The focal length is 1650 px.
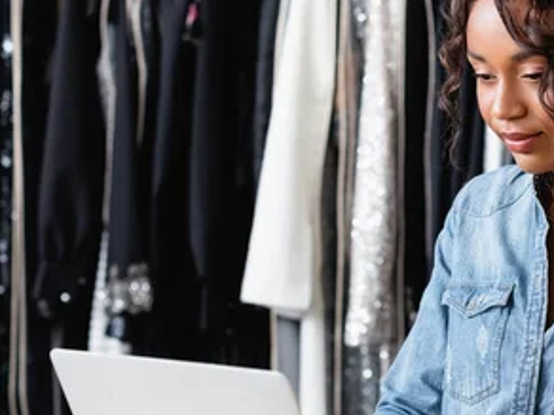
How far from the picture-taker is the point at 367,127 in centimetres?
282

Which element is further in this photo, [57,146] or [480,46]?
[57,146]

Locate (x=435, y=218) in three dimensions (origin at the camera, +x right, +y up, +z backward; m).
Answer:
(0.27, -0.02, -2.76)

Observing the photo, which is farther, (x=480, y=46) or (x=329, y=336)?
(x=329, y=336)

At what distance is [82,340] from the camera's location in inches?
121

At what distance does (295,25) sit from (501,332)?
1.13 m

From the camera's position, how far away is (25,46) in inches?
119

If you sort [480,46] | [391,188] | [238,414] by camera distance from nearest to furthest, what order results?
[238,414] < [480,46] < [391,188]

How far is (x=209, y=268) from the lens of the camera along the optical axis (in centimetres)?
287

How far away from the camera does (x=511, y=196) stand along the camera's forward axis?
1920mm

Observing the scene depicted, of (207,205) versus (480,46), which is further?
(207,205)

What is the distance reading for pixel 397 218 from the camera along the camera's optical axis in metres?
2.82

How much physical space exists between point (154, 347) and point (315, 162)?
1.46ft

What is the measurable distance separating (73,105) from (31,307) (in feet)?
1.27

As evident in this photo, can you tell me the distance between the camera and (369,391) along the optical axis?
2.87 m

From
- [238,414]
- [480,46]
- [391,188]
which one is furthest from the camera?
[391,188]

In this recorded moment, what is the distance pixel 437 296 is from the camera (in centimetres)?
195

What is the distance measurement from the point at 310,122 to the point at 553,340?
113 cm

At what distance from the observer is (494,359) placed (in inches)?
71.9

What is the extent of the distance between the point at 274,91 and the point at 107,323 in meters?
0.51

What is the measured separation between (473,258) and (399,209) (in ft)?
2.97

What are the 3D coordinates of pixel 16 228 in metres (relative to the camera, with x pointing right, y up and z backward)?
(-0.47, -0.04, -3.02)

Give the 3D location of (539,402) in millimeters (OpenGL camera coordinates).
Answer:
(285, -212, -1778)
